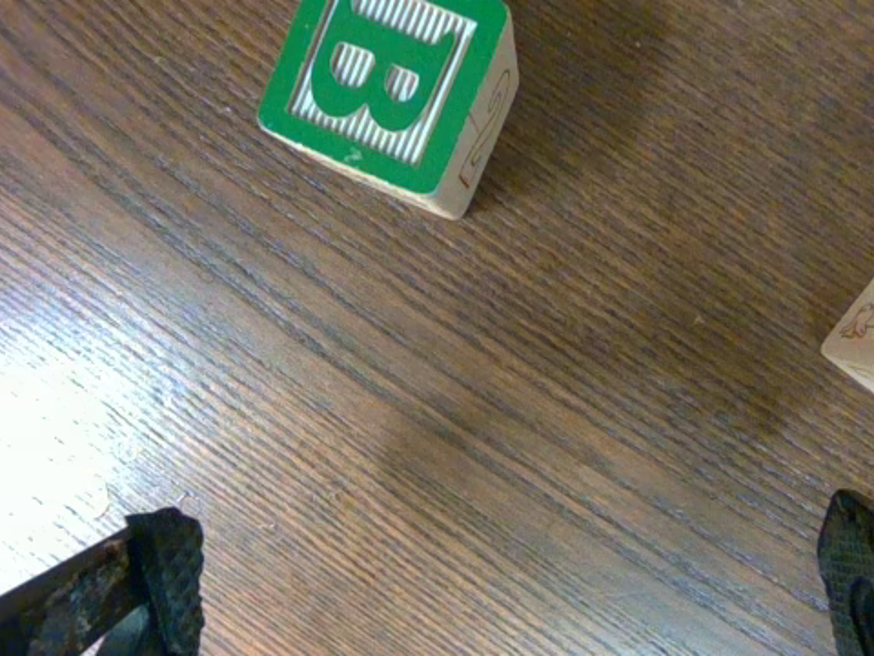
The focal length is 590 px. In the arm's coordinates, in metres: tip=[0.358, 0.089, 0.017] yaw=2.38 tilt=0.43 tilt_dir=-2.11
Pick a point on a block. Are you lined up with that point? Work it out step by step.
Block: at (388, 99)
Spot straight below the gripper: (502, 487)
Error right in the image ≈ -0.016 m
Error up in the image ≈ 0.069 m
Image right, in the arm's axes = (cos(yaw), sin(yaw)) = (cos(2.38), sin(2.38)) = (-0.724, 0.690)
Image up, in the arm's axes = (-sin(yaw), cos(yaw)) = (-0.690, -0.724)
Move = error right · image right + error up · image up = -0.016 · (-0.724, 0.690) + 0.069 · (-0.690, -0.724) = (-0.036, -0.061) m
New position = tip + move = (0.358, 0.089) + (-0.036, -0.061) = (0.322, 0.028) m
Distance to move = √((-0.036)² + (-0.061)²) = 0.071 m
Lined up (within 0.02 m)? 0.071 ≥ 0.02, so no
